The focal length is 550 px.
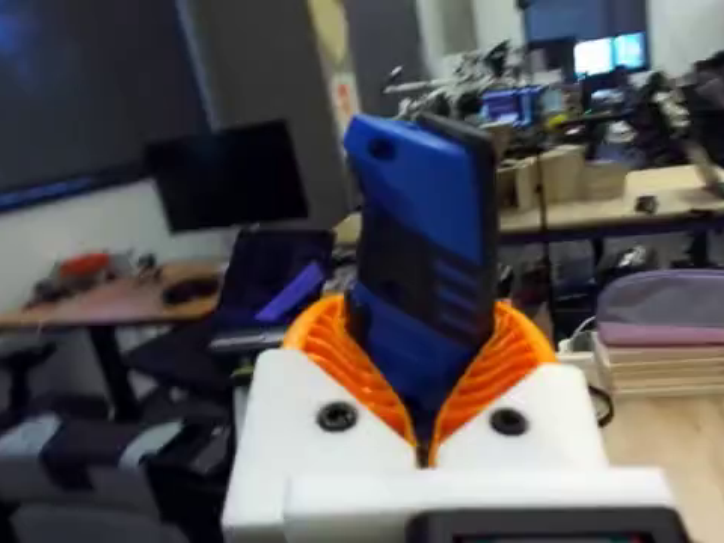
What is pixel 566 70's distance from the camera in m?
5.208

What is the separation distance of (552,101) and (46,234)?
4.116m

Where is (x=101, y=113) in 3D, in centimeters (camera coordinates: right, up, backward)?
(-114.4, 70.0, -254.5)

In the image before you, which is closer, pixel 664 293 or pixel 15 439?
pixel 15 439

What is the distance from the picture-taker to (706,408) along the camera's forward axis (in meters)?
0.677

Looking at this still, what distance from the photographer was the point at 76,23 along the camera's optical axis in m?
2.477

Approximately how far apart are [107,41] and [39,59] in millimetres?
390

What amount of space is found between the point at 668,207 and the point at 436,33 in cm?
390.7

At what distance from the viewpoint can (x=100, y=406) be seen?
1.809m

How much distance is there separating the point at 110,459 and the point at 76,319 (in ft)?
5.086

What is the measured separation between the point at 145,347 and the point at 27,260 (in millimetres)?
1343

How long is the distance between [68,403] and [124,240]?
1.010 metres

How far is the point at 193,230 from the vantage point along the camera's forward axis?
2.094 metres

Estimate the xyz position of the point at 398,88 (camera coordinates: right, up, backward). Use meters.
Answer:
(0.317, 1.551, -4.635)

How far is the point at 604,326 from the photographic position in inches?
29.63

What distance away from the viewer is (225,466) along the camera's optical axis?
412 mm

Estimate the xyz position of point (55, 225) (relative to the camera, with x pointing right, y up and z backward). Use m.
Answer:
(-1.208, 0.184, -2.300)

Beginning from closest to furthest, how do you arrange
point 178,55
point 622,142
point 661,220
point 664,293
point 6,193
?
point 664,293
point 661,220
point 6,193
point 178,55
point 622,142

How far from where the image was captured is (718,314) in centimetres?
69.8

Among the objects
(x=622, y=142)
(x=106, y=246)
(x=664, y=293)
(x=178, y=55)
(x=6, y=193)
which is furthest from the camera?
(x=622, y=142)

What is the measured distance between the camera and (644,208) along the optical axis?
78.62 inches

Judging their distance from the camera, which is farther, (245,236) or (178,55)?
(178,55)

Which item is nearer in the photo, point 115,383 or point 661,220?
point 661,220
